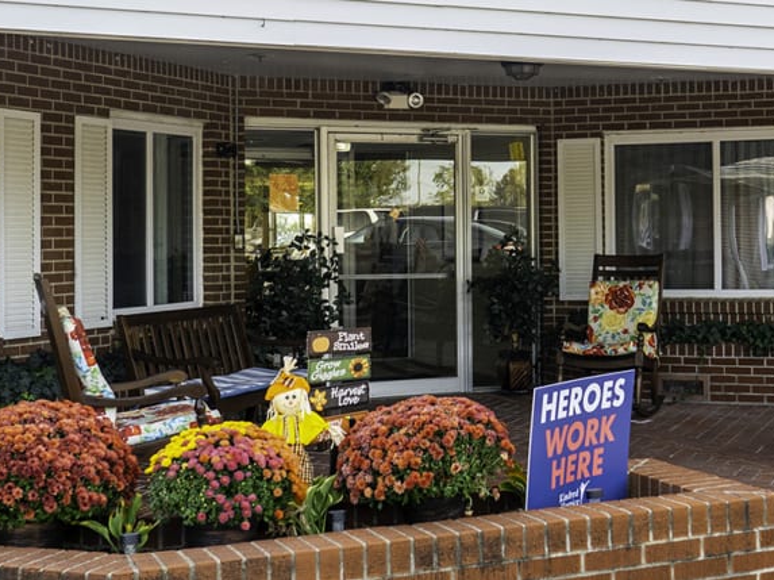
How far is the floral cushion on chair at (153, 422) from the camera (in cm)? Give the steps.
Edge pixels: (109, 419), (199, 406)
Actual size ~ 41.6 cm
Size in pixels = sqrt((199 - 109)**2 + (419 - 406)**2) = 91 px
Focal length ~ 1430 px
Depth = focal length * actual size / size in pixels = 1430 * 41.6 / 91 = 653.7 cm
